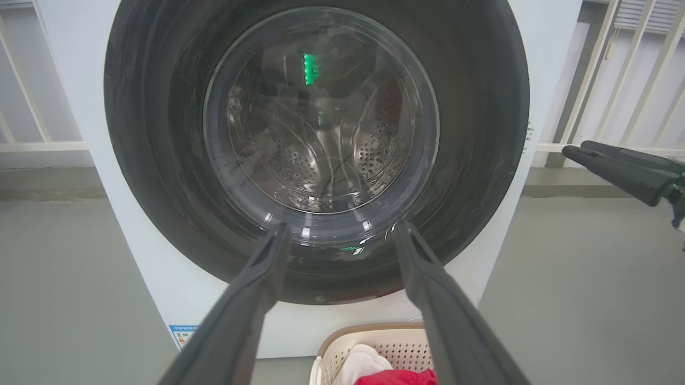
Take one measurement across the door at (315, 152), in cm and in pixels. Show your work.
Actual size ≈ 47.2 cm
Edges: (114, 152), (521, 152)
Apparent size = 521 − 114 = 407 px
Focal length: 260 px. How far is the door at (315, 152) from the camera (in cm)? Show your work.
Depth = focal length × actual size ÷ apparent size = 260 × 47.2 ÷ 407 = 30.2 cm
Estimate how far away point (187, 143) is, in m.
0.321
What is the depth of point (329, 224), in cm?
42.5
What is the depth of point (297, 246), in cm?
40.1
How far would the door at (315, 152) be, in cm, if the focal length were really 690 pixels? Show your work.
Depth = focal length × actual size ÷ apparent size = 690 × 47.2 ÷ 407 = 80.0 cm
